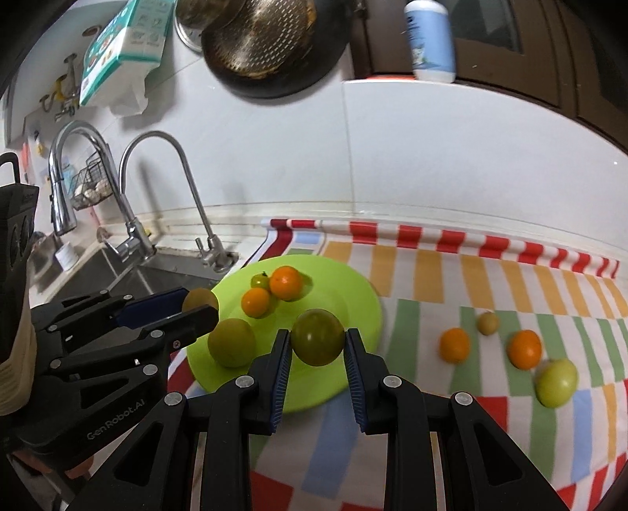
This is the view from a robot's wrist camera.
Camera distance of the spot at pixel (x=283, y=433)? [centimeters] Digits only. 17.3
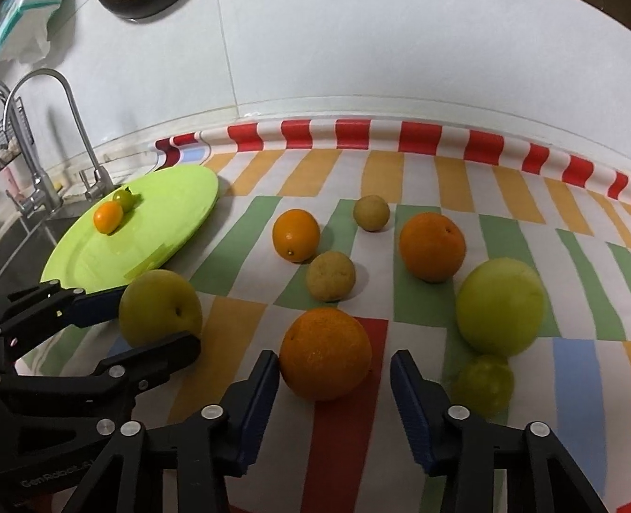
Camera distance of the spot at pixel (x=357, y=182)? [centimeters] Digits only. 26.2
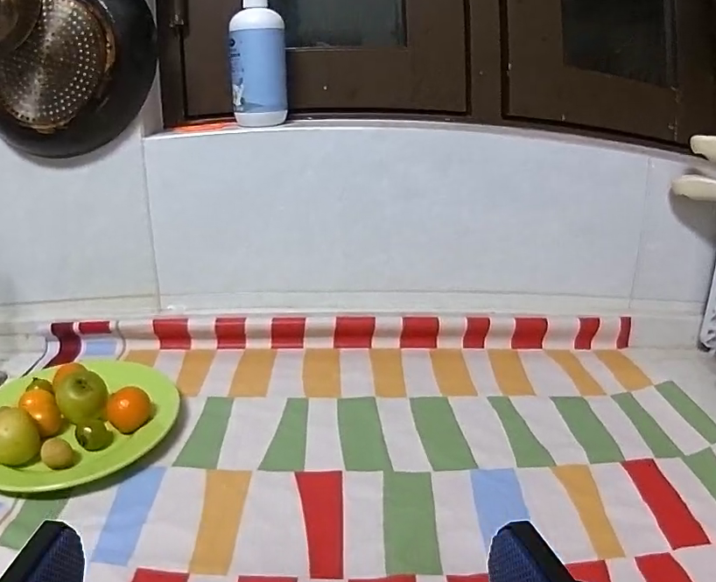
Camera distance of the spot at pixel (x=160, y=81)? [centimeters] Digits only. 58.8
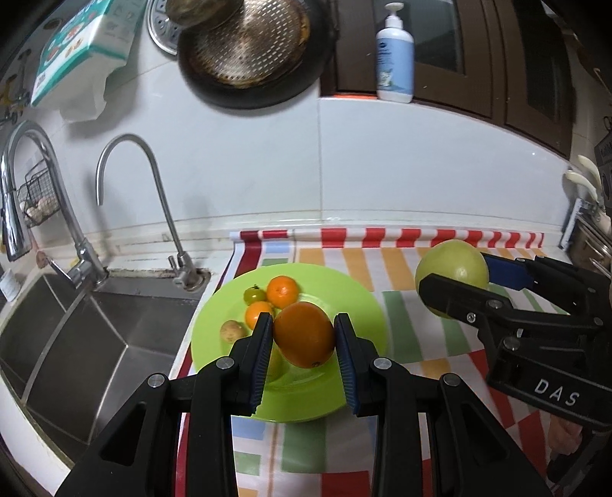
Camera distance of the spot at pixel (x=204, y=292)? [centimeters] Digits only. 33.5
